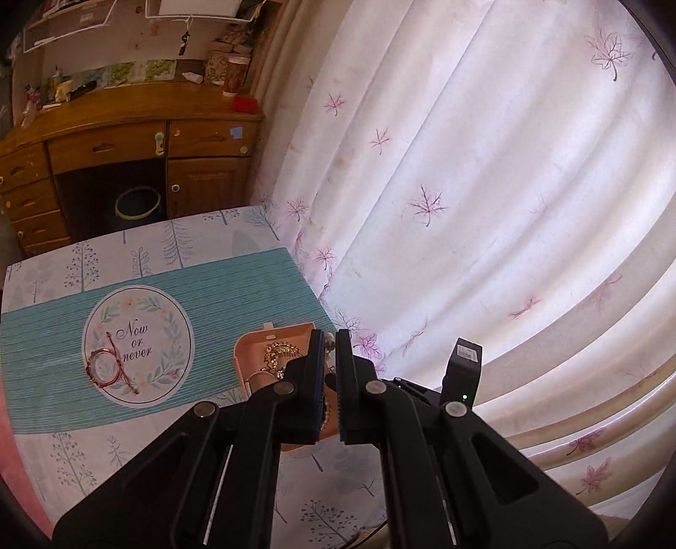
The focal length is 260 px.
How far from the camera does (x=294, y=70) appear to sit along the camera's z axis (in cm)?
62.5

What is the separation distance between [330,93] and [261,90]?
475 millimetres

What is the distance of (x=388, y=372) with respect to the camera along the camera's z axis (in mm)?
493

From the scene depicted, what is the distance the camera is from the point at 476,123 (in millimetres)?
276

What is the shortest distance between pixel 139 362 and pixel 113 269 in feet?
0.608

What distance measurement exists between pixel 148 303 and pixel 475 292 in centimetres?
51.4

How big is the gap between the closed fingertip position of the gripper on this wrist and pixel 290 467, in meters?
0.298

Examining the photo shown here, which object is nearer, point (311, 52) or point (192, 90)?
point (311, 52)

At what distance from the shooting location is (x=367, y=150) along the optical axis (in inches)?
19.87

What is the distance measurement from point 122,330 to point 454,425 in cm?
44.0

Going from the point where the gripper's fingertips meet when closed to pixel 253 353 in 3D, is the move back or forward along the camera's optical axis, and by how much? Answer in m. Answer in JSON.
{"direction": "forward", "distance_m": 0.241}

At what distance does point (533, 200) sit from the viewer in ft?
0.839

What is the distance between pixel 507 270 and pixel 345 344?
30.0 cm

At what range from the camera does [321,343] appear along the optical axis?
11.0cm

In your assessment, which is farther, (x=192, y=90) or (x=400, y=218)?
(x=192, y=90)

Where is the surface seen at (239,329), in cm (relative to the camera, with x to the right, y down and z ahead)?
(-14.8, 10.4, 39.2)

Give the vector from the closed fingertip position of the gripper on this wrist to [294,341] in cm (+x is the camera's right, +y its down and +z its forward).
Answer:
(-6.0, 9.0, 28.2)

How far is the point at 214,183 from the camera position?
93.9cm

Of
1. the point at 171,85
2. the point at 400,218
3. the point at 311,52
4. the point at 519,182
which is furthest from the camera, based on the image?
the point at 171,85

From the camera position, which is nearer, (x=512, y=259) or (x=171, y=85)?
(x=512, y=259)

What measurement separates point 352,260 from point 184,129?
723 mm

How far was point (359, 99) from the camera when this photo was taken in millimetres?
526

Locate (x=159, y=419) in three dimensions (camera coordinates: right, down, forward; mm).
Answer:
(-237, 214, 251)

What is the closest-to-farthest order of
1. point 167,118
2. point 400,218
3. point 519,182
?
point 519,182, point 400,218, point 167,118

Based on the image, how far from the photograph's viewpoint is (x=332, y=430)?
33.1 centimetres

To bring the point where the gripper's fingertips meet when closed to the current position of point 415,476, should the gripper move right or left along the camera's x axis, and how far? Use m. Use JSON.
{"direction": "right", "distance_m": 0.020}

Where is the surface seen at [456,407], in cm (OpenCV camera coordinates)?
(3.9, 4.4, 6.5)
